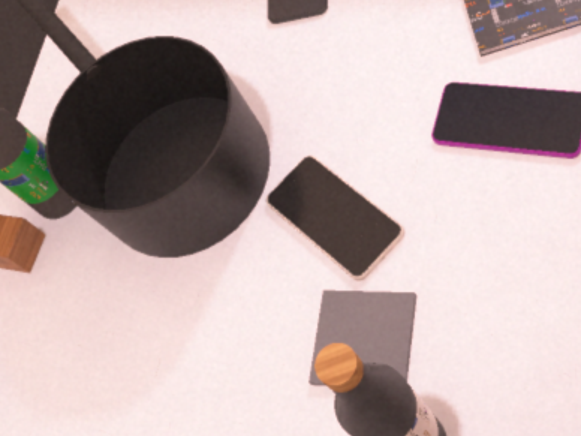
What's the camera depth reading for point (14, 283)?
Roughly 113 centimeters
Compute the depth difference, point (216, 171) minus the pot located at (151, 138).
Roughly -16 centimeters
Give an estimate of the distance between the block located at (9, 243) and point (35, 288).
Roughly 6 centimeters
